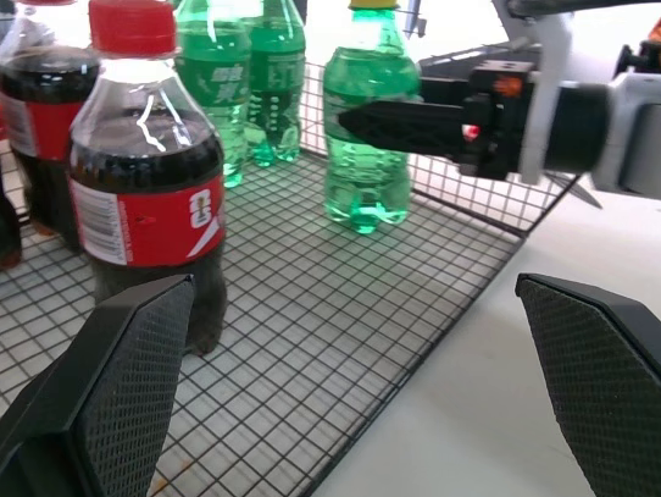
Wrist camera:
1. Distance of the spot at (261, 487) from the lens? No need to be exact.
0.19 m
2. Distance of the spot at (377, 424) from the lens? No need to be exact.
0.22 m
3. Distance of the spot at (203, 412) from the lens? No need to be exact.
0.21 m
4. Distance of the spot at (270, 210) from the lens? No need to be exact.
0.36 m
